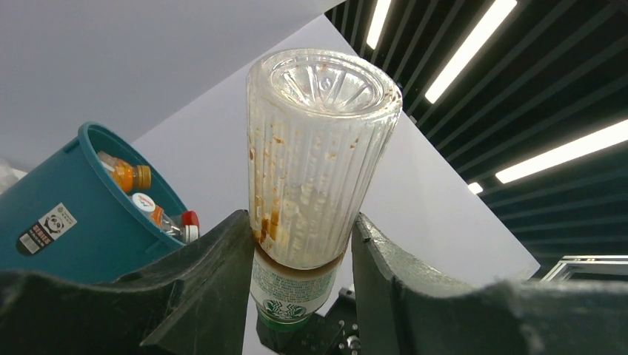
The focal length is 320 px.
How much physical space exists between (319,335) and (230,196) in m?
0.684

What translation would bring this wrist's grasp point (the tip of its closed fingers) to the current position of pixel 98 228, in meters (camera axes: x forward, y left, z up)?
(0.232, 0.251, -0.039)

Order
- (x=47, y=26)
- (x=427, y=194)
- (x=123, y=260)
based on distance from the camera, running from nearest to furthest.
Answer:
(x=123, y=260) < (x=47, y=26) < (x=427, y=194)

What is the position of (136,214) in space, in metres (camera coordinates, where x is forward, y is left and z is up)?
(0.385, 0.212, -0.039)

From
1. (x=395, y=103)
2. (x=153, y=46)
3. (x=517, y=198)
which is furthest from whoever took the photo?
(x=517, y=198)

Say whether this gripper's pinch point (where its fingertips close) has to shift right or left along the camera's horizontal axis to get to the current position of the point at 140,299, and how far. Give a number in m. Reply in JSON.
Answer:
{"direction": "left", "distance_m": 0.022}

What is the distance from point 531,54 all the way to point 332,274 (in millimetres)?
2126

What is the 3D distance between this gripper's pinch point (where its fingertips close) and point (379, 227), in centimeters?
80.6

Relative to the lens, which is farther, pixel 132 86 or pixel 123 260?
pixel 132 86

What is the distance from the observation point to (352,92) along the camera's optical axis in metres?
0.103

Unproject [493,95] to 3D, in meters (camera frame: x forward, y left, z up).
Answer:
(2.142, -1.222, 0.579)

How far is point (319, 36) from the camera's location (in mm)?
1018

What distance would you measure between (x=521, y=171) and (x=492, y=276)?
1.798 m

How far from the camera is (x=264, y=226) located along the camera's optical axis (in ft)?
0.412

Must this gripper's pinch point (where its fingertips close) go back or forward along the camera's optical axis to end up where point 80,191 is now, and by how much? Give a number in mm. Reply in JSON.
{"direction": "forward", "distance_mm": 227}

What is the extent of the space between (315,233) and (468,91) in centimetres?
249.2

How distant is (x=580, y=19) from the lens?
146.3cm

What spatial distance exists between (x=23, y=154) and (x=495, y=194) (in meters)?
3.163

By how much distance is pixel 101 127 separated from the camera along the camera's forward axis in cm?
48.9

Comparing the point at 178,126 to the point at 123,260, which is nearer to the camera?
the point at 123,260

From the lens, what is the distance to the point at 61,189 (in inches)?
14.87

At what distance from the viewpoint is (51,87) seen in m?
0.646

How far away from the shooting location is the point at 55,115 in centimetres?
70.0

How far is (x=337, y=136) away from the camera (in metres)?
0.094

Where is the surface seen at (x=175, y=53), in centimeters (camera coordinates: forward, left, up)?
(78.9, 34.0, 31.8)

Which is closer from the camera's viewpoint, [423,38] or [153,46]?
[153,46]

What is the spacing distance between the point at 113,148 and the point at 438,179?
845 mm
